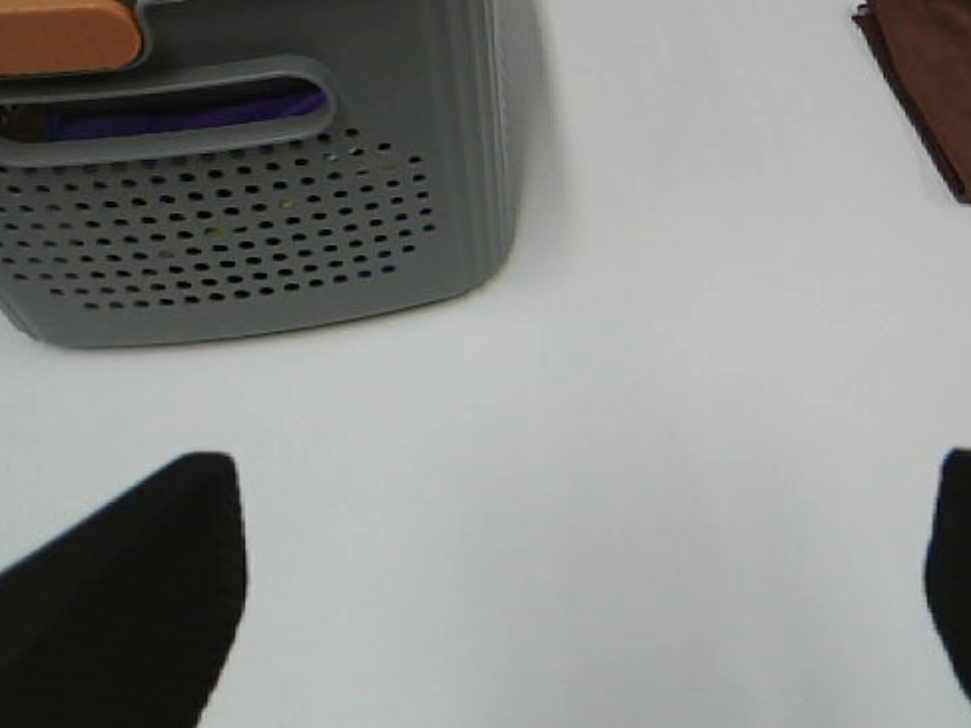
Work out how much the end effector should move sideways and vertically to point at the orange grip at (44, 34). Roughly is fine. 154 millimeters left / 31 millimeters up
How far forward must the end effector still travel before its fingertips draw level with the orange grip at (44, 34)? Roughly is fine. 191 millimeters
